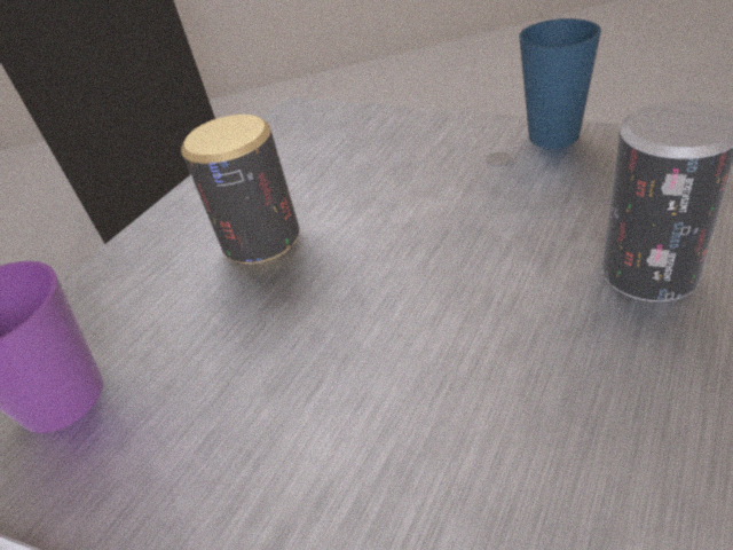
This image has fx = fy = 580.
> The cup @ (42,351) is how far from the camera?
It's about 0.367 metres away.
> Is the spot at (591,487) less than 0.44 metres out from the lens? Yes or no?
yes
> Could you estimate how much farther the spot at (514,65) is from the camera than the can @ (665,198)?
Roughly 2.127 metres farther from the camera.
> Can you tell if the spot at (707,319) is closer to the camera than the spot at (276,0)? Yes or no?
yes
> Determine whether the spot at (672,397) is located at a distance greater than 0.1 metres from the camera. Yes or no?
yes
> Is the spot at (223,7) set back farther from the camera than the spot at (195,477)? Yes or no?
yes
